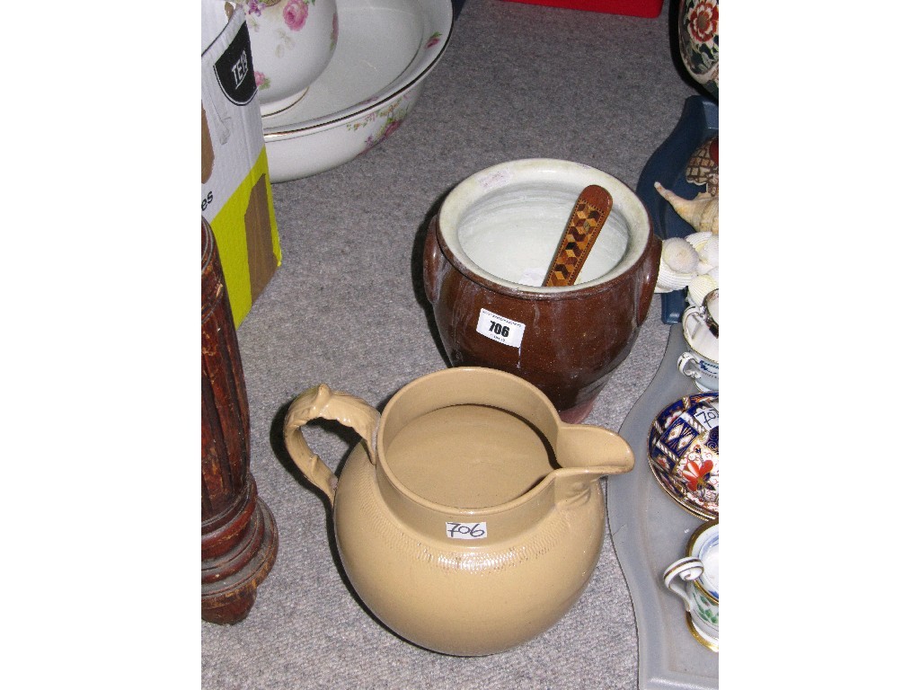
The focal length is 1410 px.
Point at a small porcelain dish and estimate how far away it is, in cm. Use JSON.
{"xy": [688, 453], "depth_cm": 120.4}
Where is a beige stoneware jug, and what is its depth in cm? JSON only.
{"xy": [464, 505], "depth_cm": 110.3}
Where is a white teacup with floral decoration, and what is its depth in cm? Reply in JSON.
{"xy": [699, 583], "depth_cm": 113.1}
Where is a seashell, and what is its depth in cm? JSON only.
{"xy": [694, 208], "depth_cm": 143.2}
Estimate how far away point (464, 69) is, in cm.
169.9
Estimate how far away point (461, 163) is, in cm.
156.3
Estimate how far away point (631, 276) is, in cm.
111.6
